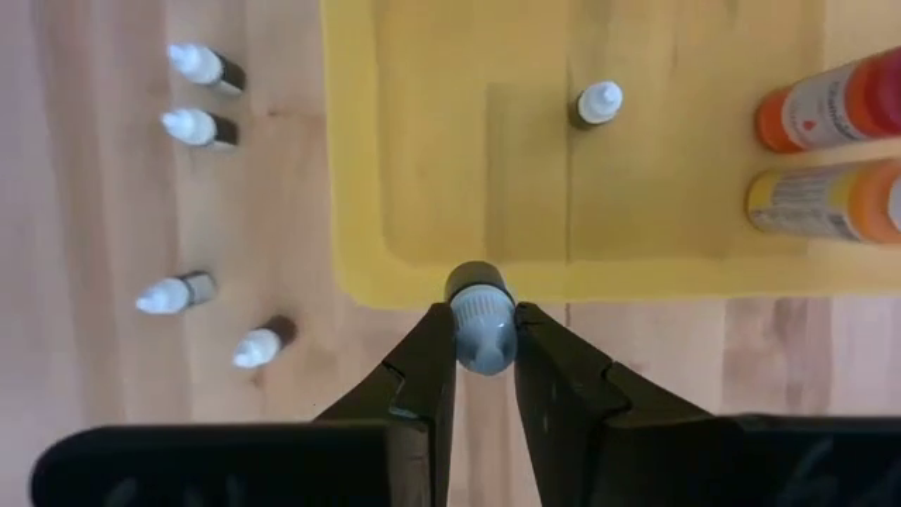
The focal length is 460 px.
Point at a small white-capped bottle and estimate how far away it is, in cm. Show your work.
Location: (207, 69)
Opposite edges: (168, 52), (246, 81)
Apparent span = sqrt((246 - 168)**2 + (81 - 52)**2) = 83 px
Physical span ~ 4.4 cm
Depth = focal length * physical span / apparent span = 460 * 4.4 / 83 = 24.4 cm
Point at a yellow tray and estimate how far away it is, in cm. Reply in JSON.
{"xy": [599, 210], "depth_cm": 25.0}
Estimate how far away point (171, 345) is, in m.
0.273
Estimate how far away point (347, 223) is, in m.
0.259
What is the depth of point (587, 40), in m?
0.242
